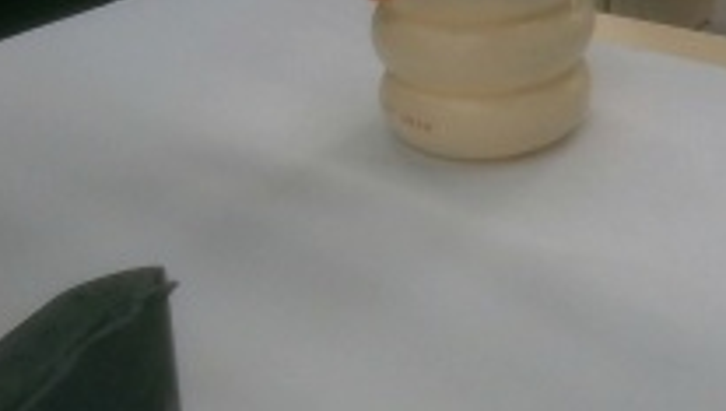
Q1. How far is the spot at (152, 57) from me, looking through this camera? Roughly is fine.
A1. The camera is 51 centimeters from the spot at (152, 57).

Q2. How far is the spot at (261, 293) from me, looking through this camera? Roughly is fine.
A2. The camera is 29 centimeters from the spot at (261, 293).

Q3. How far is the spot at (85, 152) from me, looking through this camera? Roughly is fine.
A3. The camera is 41 centimeters from the spot at (85, 152).

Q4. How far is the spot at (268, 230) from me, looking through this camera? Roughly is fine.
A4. The camera is 33 centimeters from the spot at (268, 230).

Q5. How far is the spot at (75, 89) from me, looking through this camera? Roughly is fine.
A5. The camera is 48 centimeters from the spot at (75, 89).

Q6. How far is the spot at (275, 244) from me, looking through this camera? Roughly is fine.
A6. The camera is 32 centimeters from the spot at (275, 244).

